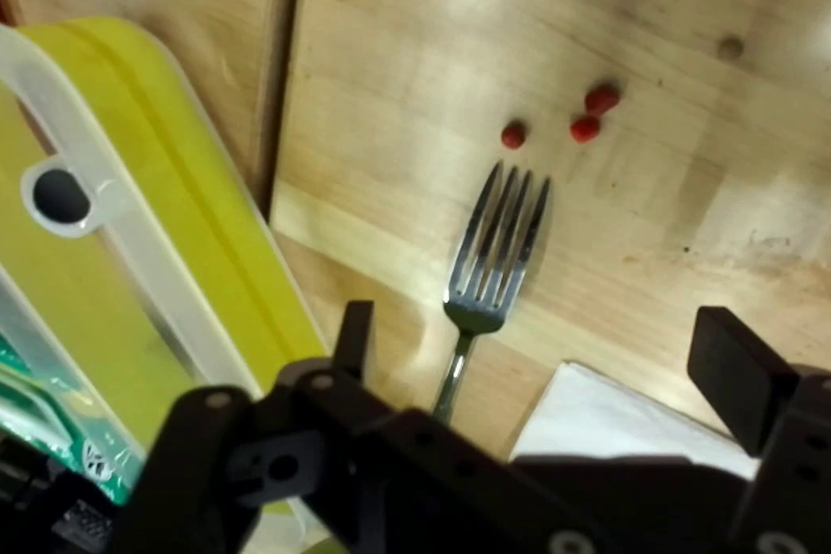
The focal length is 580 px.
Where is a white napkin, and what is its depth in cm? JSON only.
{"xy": [617, 414], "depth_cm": 24.3}
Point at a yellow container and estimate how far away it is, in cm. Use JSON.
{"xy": [212, 243], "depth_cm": 21.4}
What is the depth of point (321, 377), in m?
0.115
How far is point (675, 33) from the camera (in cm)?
16.0
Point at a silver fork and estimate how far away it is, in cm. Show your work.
Pixel: (479, 311)
Opposite edges: (448, 282), (512, 305)
Span in the image = sqrt((512 - 448)^2 + (305 - 282)^2) = 68 px
True span ≈ 2.7 cm
Depth = focal length * true span / span in the image = 580 * 2.7 / 68 = 23.0 cm
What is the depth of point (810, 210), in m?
0.173
